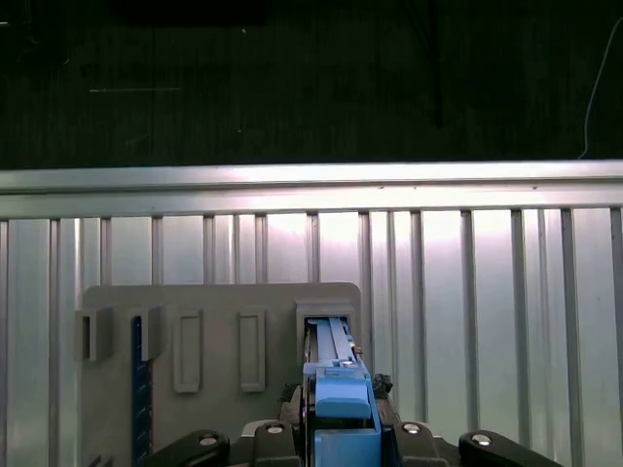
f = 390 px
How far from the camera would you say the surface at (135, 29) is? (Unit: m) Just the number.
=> 1.103
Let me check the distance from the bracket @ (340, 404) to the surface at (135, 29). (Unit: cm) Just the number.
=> 128.4
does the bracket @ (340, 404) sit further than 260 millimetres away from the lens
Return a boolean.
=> false
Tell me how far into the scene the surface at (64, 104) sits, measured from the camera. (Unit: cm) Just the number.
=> 109.8
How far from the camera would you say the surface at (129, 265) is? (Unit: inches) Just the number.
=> 11.5
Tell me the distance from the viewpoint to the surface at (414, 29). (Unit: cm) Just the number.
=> 111.8
